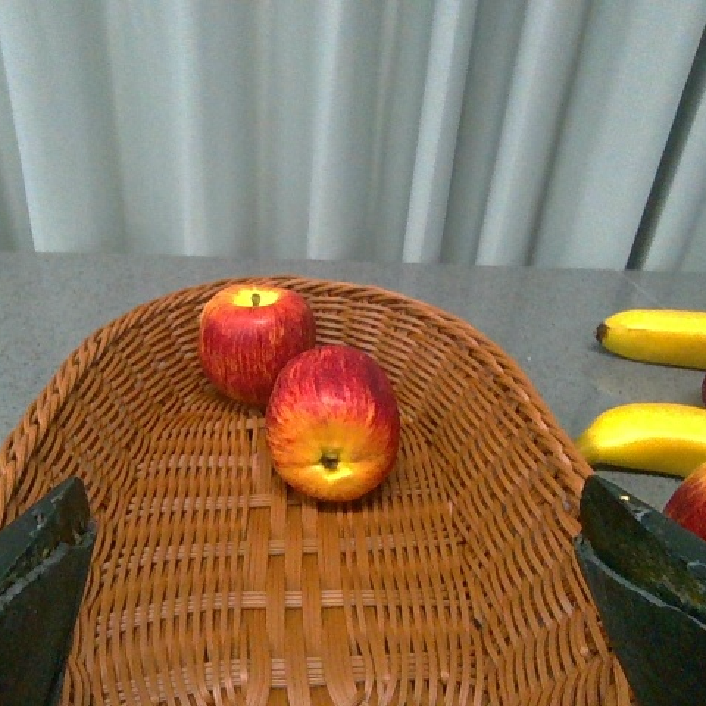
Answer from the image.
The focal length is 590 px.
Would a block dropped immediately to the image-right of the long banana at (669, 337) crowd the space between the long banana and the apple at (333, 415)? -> no
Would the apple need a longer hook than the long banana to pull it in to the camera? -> no
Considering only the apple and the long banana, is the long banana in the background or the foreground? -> the background
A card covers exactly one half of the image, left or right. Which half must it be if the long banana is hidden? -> right
